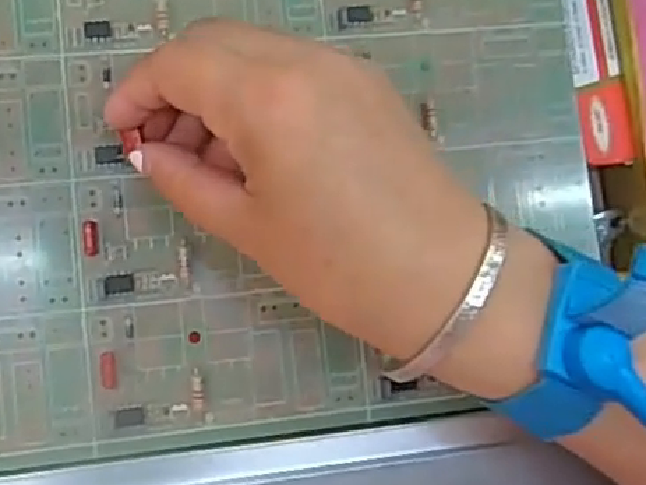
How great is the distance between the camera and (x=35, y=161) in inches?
11.05

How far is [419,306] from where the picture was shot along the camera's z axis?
234 mm

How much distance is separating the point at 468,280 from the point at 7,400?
0.155 metres

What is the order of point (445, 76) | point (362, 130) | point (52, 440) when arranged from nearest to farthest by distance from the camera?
point (362, 130)
point (52, 440)
point (445, 76)

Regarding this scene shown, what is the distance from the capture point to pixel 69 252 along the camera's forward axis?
28.3cm

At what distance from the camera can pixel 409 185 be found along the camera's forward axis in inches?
9.11

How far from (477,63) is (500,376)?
0.136 m

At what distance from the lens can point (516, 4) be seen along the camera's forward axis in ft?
1.091

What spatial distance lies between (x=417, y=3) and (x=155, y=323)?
0.152 meters

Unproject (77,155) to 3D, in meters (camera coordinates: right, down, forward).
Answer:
(-0.085, -0.030, 0.284)

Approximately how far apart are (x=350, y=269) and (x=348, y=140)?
1.36 inches

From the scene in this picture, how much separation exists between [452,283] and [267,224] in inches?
2.03

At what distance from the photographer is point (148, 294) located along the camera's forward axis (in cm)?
28.9

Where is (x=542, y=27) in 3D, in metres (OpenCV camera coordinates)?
(0.083, -0.083, 0.333)

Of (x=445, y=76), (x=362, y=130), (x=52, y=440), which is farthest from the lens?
(x=445, y=76)

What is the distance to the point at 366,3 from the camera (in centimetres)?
31.3

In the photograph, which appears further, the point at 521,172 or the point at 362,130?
the point at 521,172

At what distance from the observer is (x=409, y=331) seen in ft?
0.775

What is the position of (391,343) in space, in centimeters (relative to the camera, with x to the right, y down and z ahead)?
(1.8, 2.7, 23.9)

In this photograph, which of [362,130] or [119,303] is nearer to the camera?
[362,130]

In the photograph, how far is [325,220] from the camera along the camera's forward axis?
0.227 m

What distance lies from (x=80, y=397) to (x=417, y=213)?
0.134 meters
